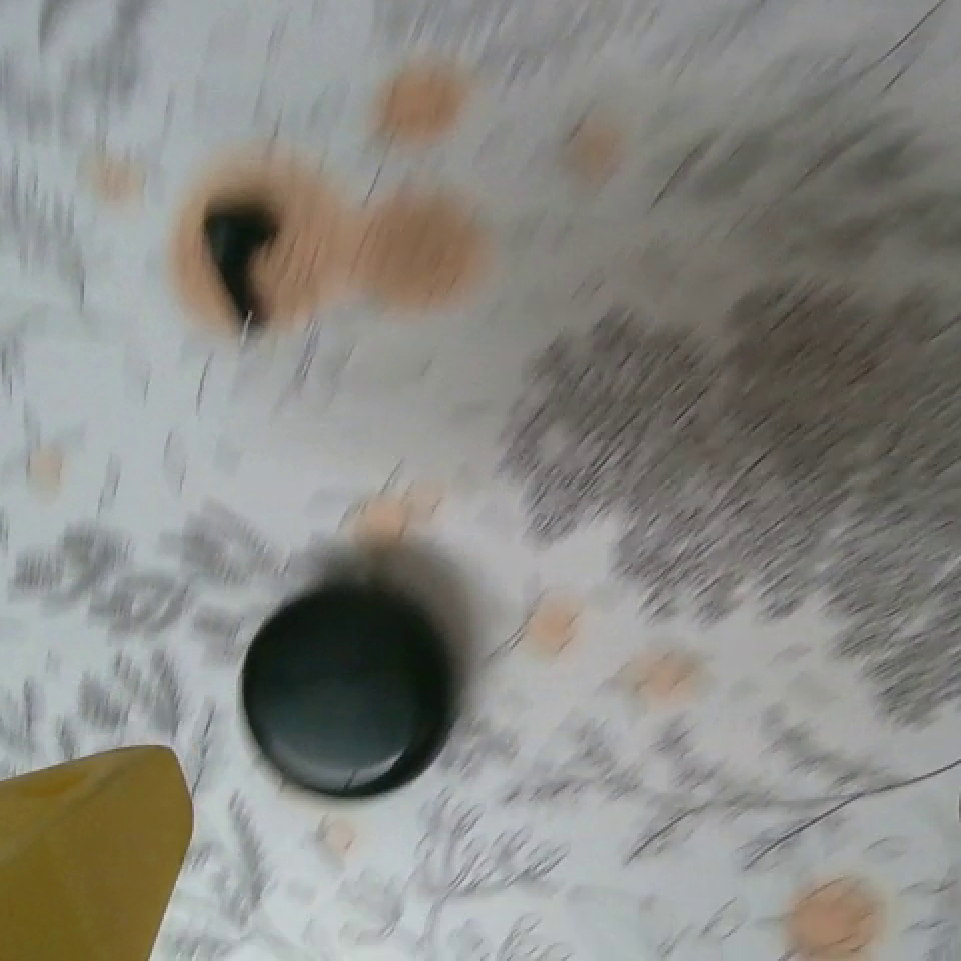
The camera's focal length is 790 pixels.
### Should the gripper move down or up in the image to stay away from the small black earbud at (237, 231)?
down

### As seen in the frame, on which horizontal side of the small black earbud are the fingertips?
right

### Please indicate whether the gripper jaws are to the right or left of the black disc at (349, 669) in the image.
right

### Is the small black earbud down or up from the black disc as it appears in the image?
up

